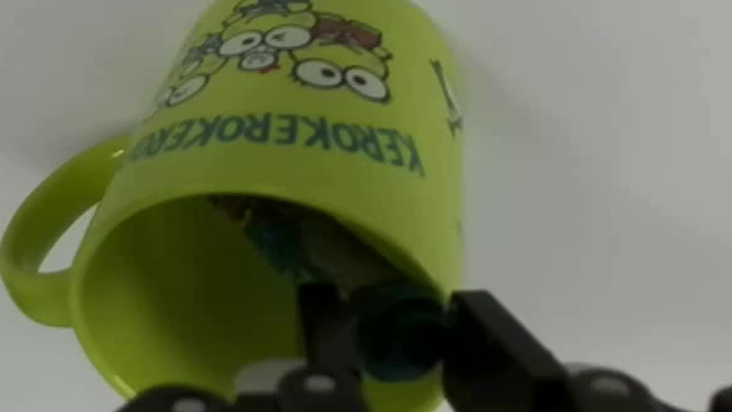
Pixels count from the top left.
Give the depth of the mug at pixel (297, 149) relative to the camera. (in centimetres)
Somewhere near 16.9 cm.
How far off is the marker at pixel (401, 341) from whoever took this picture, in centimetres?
I'd say 16.6 cm.
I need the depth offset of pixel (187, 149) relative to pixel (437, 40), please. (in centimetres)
-6.9 cm.
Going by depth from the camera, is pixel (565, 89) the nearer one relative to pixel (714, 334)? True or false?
true
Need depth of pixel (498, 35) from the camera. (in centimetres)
It's roughly 24.9 cm from the lens.
